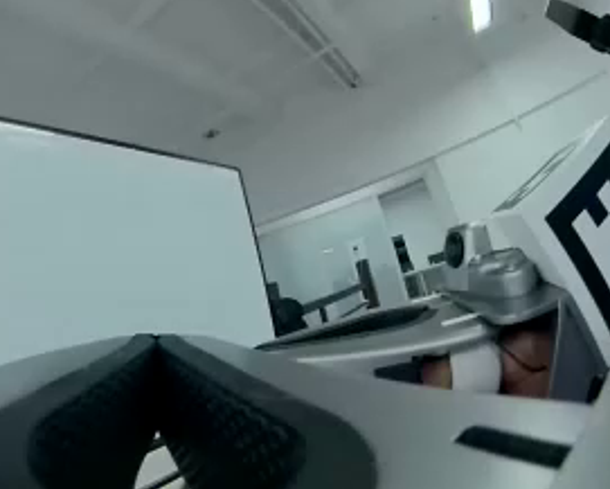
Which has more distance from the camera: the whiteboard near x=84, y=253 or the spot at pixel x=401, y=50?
spot at pixel x=401, y=50
